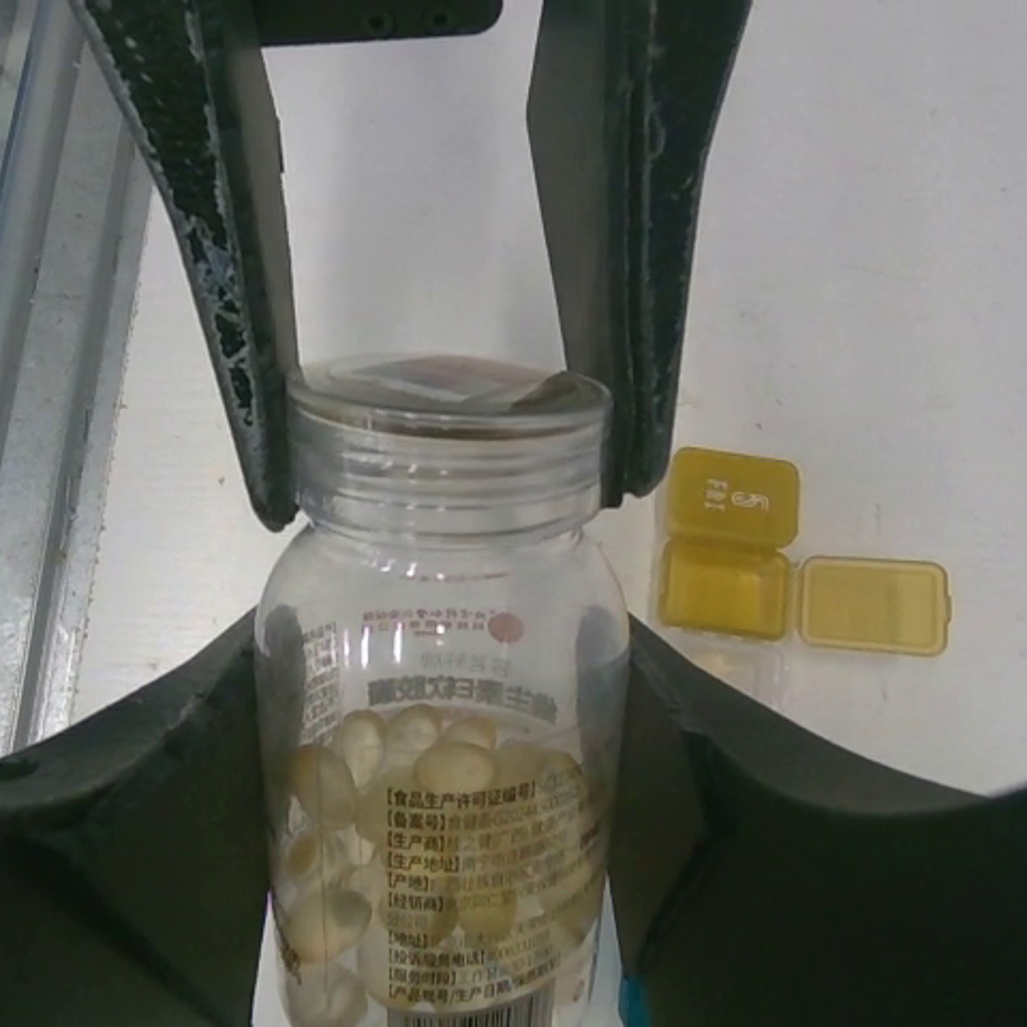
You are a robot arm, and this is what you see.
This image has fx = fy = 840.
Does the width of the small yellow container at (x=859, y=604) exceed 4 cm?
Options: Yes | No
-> No
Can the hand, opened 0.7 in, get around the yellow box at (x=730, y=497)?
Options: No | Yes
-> No
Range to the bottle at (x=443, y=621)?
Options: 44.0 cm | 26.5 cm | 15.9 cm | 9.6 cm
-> 9.6 cm
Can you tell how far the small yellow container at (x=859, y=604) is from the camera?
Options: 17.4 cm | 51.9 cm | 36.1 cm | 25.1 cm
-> 25.1 cm
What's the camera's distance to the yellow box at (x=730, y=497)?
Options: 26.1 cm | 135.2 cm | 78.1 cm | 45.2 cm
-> 26.1 cm
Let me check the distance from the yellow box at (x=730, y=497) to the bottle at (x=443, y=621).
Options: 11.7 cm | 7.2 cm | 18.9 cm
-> 18.9 cm
